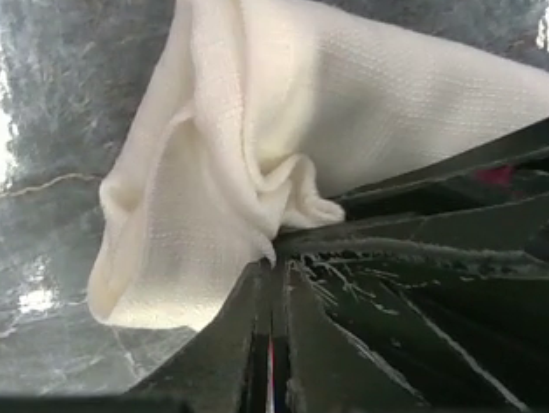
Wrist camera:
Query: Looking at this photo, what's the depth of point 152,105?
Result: Roughly 147mm.
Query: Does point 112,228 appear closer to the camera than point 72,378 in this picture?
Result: Yep.
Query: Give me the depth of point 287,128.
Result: 141mm.
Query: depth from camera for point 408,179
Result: Somewhere near 142mm.
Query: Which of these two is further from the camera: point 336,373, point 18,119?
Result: It would be point 18,119.
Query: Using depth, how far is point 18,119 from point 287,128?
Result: It's about 61mm.
